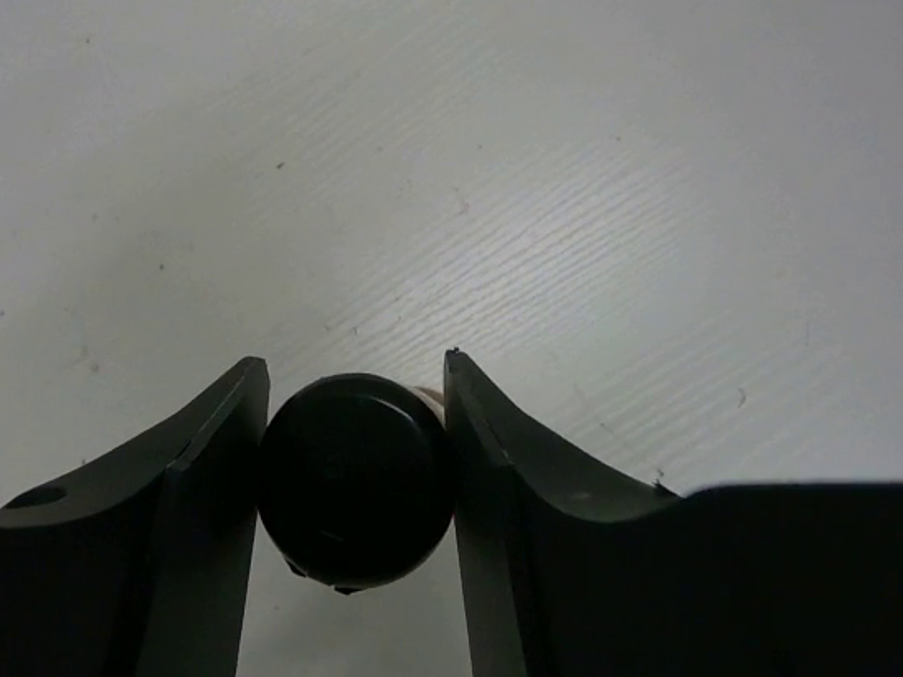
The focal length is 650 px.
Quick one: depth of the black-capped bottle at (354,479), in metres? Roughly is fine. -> 0.12 metres.
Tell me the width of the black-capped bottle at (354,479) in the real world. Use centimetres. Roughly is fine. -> 3 centimetres.
